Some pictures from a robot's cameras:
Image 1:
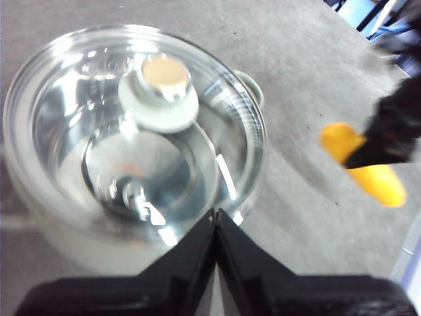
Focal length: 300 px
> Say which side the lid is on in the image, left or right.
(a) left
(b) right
a
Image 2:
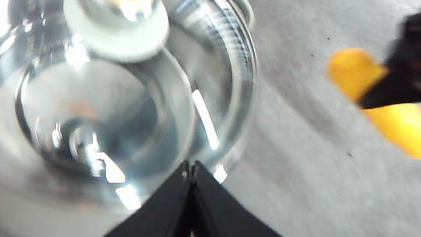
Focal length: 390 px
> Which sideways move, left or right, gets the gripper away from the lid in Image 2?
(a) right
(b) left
a
